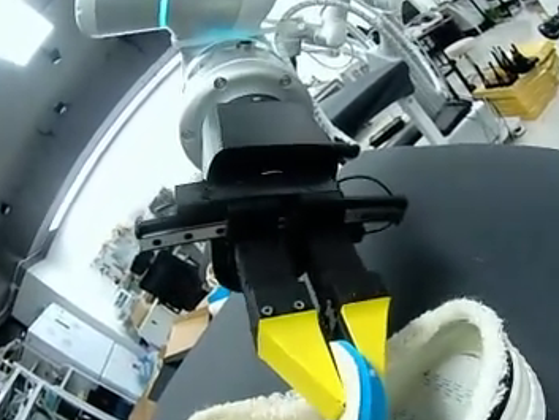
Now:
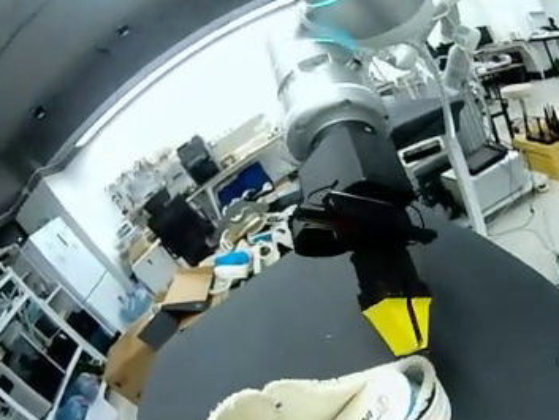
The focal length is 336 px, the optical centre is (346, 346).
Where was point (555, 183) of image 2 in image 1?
[529, 123]
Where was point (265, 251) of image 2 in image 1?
hidden
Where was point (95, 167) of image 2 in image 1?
[75, 245]
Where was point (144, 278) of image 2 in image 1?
[153, 339]
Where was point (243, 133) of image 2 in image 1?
hidden
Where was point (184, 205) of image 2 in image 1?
[171, 258]
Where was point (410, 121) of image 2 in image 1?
[357, 98]
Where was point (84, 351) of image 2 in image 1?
out of view
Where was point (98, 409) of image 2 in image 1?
out of view
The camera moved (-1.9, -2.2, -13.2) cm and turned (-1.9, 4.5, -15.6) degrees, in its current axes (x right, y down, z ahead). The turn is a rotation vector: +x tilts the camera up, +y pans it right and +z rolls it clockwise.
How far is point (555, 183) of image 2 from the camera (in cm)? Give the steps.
Same point in image 1: (529, 123)
Lens distortion: too large to triangulate
Depth by eye ≈ 160.3 cm
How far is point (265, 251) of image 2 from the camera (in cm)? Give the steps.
Same point in image 1: hidden, so can't triangulate
Depth by eye ≈ 131.1 cm
